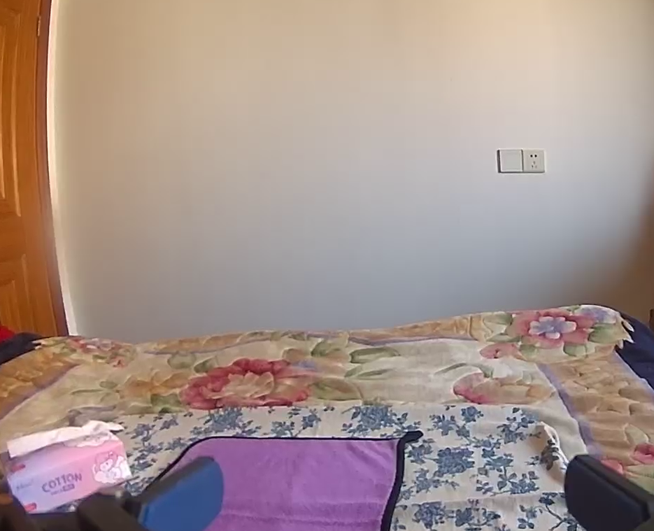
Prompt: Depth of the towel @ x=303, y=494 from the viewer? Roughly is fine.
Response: 0.51 m or so.

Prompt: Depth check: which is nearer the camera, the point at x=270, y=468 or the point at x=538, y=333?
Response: The point at x=270, y=468, it seems.

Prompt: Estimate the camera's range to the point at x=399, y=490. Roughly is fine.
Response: Estimated at 0.50 m.

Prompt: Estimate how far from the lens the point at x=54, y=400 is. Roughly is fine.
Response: That's 0.91 m.

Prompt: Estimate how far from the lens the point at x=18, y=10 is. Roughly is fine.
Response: Approximately 1.80 m.

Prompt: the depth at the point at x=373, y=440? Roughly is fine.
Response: About 0.64 m from the camera.

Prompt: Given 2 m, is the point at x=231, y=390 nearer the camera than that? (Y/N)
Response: Y.

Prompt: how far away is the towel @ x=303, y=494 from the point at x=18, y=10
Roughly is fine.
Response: That's roughly 2.35 m.

